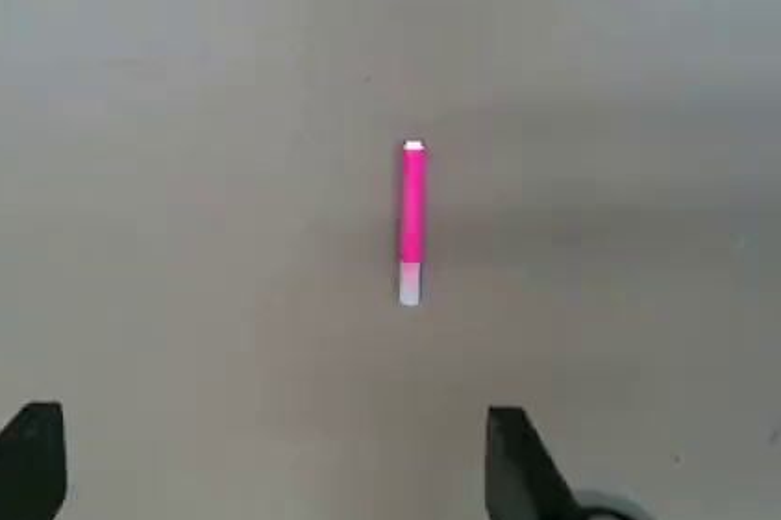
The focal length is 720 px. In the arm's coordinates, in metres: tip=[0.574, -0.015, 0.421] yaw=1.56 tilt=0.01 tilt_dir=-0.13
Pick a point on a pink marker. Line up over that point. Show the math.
Pink marker: pixel (415, 150)
Going straight down, the gripper lands at: (317, 173)
Error right in the picture ≈ 0.077 m
Error up in the picture ≈ 0.018 m
Picture right, in the arm's axes = (cos(yaw), sin(yaw)) = (cos(1.56), sin(1.56)) = (0.011, 1.000)
Picture up, in the arm's axes = (-sin(yaw), cos(yaw)) = (-1.000, 0.011)
Move = error right × picture right + error up × picture up = 0.077 × (0.011, 1.000) + 0.018 × (-1.000, 0.011) = (-0.017, 0.077) m
Target = tip + move = (0.574, -0.015) + (-0.017, 0.077) = (0.557, 0.062) m
Distance to move = √((-0.017)² + 0.077²) = 0.079 m
Already lined up (within 0.02 m)? 0.079 ≥ 0.02, so no
